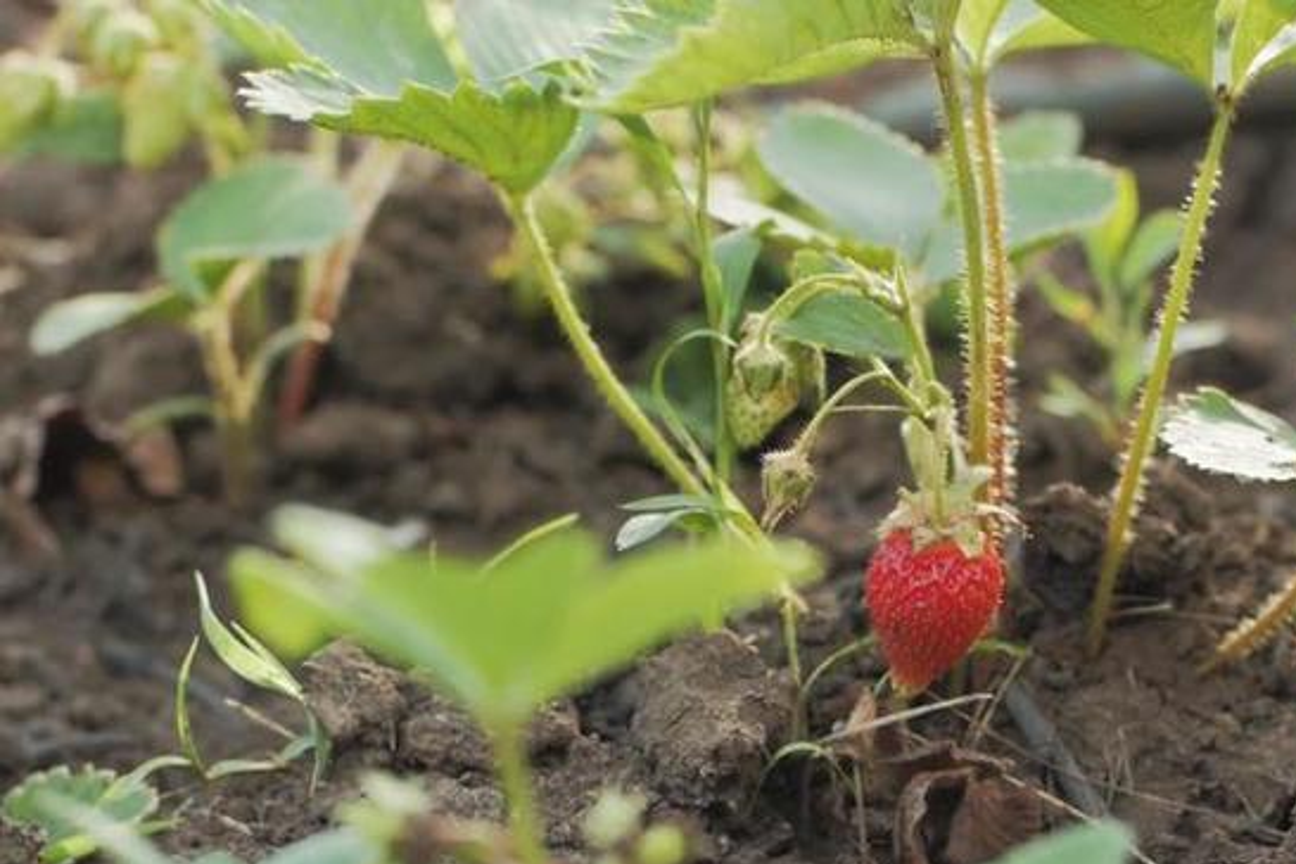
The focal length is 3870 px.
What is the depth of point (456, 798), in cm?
71.4
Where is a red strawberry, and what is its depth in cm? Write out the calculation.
Location: (929, 604)
Opposite edges: (903, 691), (948, 537)
Span in pixels = sqrt((948 - 903)**2 + (691 - 537)**2) = 160 px
True span ~ 2.9 cm
Depth = focal length * true span / span in pixels = 3870 * 2.9 / 160 = 70.1 cm
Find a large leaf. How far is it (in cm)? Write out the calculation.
Location: (537, 611)
Opposite edges: (286, 634), (808, 568)
Span in pixels = sqrt((808 - 286)**2 + (634 - 568)**2) = 526 px
True span ~ 7.0 cm
Depth = focal length * true span / span in pixels = 3870 * 7.0 / 526 = 51.5 cm
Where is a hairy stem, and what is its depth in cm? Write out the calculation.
Location: (1161, 369)
Opposite edges: (1090, 644), (1228, 103)
Span in pixels = sqrt((1228 - 1090)**2 + (644 - 103)**2) = 558 px
True span ~ 10.6 cm
Depth = focal length * true span / span in pixels = 3870 * 10.6 / 558 = 73.5 cm
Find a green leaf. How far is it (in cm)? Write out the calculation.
Location: (437, 119)
Opposite edges: (243, 91), (570, 141)
Span in pixels = sqrt((570 - 243)**2 + (141 - 91)**2) = 331 px
True span ~ 6.1 cm
Depth = focal length * true span / span in pixels = 3870 * 6.1 / 331 = 71.3 cm
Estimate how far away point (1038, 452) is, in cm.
97.4
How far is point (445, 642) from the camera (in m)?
0.516
